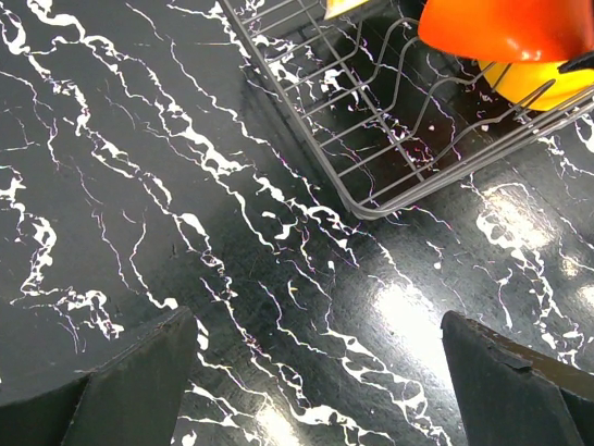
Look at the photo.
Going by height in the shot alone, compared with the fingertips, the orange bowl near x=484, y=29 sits higher.
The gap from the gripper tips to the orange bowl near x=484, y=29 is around 20.1 cm.
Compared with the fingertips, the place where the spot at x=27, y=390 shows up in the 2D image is lower.
